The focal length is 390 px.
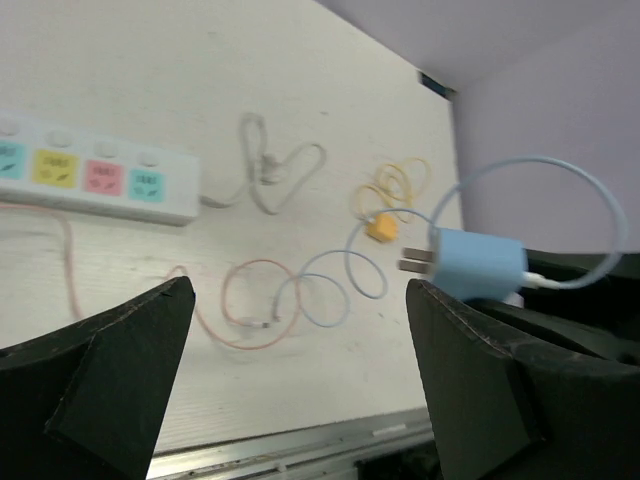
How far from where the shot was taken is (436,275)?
19.9cm

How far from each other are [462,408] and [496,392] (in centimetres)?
2.1

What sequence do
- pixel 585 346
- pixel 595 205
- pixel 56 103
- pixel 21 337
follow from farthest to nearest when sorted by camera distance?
pixel 595 205, pixel 56 103, pixel 21 337, pixel 585 346

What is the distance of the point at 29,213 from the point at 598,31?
959mm

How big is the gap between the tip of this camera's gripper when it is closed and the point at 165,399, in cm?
5.9

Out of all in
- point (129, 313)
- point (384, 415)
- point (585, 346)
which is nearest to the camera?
point (129, 313)

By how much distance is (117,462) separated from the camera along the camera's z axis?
96 millimetres

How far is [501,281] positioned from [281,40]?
0.57 meters

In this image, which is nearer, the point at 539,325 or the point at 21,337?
the point at 539,325

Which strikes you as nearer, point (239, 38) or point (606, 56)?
point (239, 38)

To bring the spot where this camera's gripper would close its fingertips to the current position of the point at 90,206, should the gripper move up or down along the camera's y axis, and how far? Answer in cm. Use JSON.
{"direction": "up", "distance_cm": 5.4}

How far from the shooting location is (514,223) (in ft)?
2.65

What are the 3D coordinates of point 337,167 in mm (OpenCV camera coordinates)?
(41, -126, 649)

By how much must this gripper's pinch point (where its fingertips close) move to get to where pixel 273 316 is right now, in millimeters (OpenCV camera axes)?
(-46, 80, 373)

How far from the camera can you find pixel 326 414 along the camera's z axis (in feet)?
1.78

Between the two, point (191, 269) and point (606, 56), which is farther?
point (606, 56)

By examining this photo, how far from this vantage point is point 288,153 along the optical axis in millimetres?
589

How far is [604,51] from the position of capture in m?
0.72

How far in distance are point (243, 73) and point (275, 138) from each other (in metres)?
0.10

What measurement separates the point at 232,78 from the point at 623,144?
2.201 ft

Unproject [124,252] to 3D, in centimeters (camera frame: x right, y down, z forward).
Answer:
(-20.4, 1.0, 42.3)

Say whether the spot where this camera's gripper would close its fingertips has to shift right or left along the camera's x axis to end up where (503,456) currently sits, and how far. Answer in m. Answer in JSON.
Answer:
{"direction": "right", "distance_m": 0.042}

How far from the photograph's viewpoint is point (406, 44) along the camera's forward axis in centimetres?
80.7

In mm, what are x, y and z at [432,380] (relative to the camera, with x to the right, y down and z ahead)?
(37, 42, 120)

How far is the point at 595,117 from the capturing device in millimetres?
717

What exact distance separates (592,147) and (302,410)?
0.69 metres

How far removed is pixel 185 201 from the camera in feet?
1.46
